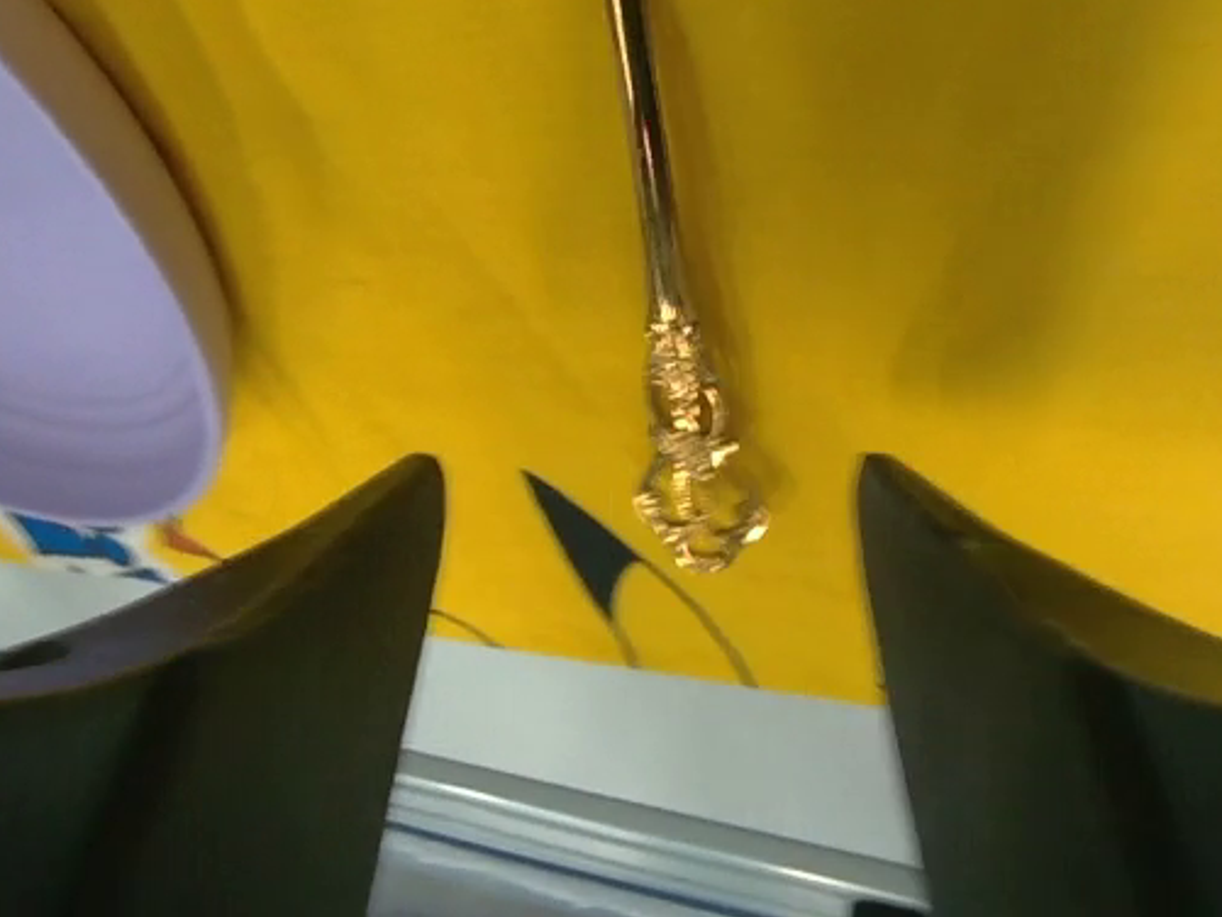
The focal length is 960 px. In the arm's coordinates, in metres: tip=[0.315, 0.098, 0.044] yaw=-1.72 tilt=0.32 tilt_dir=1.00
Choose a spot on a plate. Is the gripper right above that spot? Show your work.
Plate: pixel (25, 323)
Going straight down, the gripper lands at: (687, 370)
Error right in the picture ≈ -0.167 m
Error up in the picture ≈ -0.038 m (measured parallel to the ground, though from here the point appears above the landing spot)
Picture right, in the arm's axes = (cos(yaw), sin(yaw)) = (cos(-1.72), sin(-1.72)) = (-0.149, -0.989)
Picture up, in the arm's axes = (-sin(yaw), cos(yaw)) = (0.989, -0.149)
Move = error right × picture right + error up × picture up = -0.167 × (-0.149, -0.989) + (-0.038) × (0.989, -0.149) = (-0.013, 0.171) m
New position = tip + move = (0.315, 0.098) + (-0.013, 0.171) = (0.302, 0.269) m
Distance to move = √((-0.013)² + 0.171²) = 0.171 m
Lined up (within 0.02 m)? 0.171 ≥ 0.02, so no
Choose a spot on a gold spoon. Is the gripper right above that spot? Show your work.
Gold spoon: pixel (640, 164)
Going straight down, the gripper lands at: (687, 370)
Error right in the picture ≈ -0.007 m
Error up in the picture ≈ 0.040 m
Picture right, in the arm's axes = (cos(yaw), sin(yaw)) = (cos(-1.72), sin(-1.72)) = (-0.149, -0.989)
Picture up, in the arm's axes = (-sin(yaw), cos(yaw)) = (0.989, -0.149)
Move = error right × picture right + error up × picture up = -0.007 × (-0.149, -0.989) + 0.040 × (0.989, -0.149) = (0.041, 0.001) m
New position = tip + move = (0.315, 0.098) + (0.041, 0.001) = (0.356, 0.099) m
Distance to move = √(0.041² + 0.001²) = 0.041 m
Lined up (within 0.02 m)? 0.041 ≥ 0.02, so no
